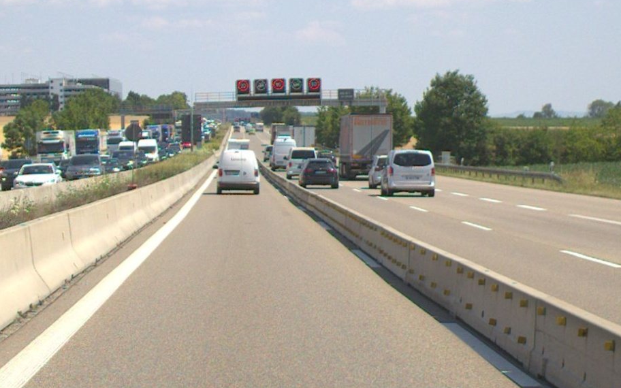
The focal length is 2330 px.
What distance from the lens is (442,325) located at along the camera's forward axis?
2218cm

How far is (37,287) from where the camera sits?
921 inches

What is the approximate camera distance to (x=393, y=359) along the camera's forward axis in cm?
1835

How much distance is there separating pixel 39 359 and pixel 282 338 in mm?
3006

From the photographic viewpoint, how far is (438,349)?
19109 millimetres

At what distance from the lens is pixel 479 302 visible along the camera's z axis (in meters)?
22.5

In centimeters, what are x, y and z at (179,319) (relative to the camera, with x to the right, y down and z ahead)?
(-128, 122, 2279)

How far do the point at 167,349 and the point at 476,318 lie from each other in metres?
4.27

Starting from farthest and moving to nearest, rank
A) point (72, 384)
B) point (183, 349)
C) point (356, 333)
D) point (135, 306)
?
point (135, 306) → point (356, 333) → point (183, 349) → point (72, 384)

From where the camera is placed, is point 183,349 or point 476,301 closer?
point 183,349

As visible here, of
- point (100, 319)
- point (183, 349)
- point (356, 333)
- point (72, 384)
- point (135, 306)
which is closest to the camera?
point (72, 384)

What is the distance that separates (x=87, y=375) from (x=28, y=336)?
3.99m

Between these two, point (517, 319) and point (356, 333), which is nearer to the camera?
point (517, 319)

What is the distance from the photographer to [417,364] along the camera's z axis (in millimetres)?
17882

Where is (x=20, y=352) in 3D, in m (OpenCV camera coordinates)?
(-2.38, 1.29, 19.04)

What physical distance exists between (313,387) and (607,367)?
2416mm

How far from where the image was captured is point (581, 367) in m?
15.5

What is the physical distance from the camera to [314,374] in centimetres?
1697

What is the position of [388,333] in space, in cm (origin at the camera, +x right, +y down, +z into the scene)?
(69, 124, 2081)

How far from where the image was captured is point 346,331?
839 inches

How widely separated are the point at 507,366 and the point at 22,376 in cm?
367

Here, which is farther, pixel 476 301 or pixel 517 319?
pixel 476 301

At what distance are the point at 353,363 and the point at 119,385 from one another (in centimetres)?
243
